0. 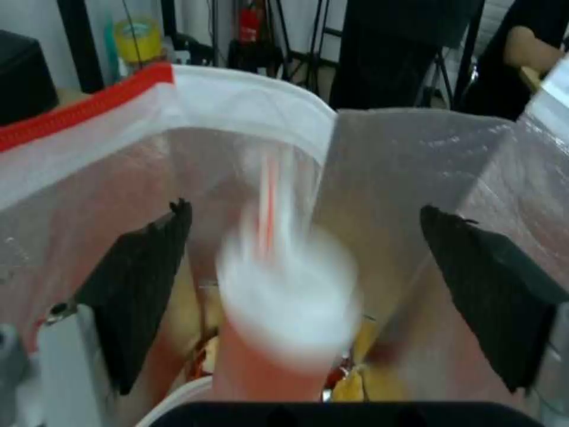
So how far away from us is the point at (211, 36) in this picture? 163.6cm.
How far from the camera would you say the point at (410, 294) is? 26.5cm.
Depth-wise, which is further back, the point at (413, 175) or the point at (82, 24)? The point at (82, 24).
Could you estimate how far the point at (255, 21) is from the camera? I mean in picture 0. 228.4cm.
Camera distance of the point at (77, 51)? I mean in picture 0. 68.6cm.
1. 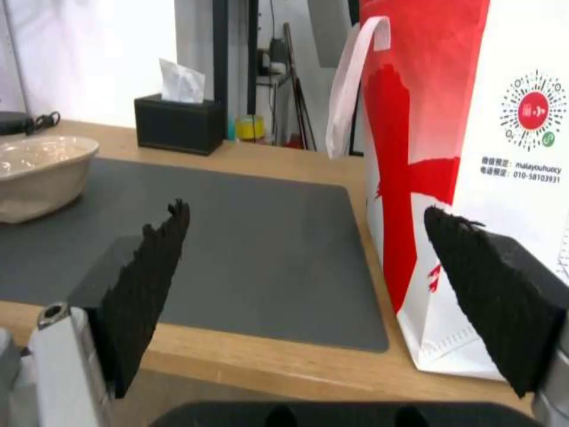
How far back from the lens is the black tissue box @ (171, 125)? 74.4cm.
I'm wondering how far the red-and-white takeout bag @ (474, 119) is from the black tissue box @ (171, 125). 69.1cm.
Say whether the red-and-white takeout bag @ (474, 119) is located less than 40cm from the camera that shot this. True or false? True.
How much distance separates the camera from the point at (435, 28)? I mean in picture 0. 75.7cm.
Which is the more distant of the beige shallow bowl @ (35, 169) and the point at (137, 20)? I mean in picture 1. The point at (137, 20).
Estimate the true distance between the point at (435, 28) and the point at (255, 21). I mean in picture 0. 183.0cm.
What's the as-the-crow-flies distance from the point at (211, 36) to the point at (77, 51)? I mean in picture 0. 106.2cm.
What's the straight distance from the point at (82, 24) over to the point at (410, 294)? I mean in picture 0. 81.5cm.
